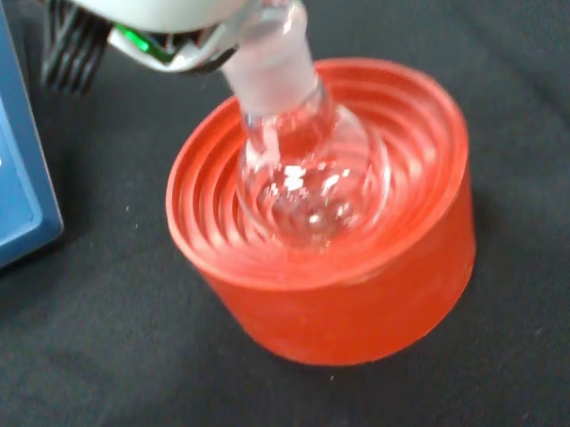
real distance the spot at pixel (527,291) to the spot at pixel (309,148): 81 millimetres.
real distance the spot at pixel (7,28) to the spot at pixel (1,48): 32 millimetres.
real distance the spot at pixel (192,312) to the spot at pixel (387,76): 107 millimetres.
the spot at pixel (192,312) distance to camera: 209 millimetres.
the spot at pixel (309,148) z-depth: 162 millimetres.
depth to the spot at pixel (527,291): 177 millimetres.
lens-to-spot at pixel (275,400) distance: 179 millimetres.
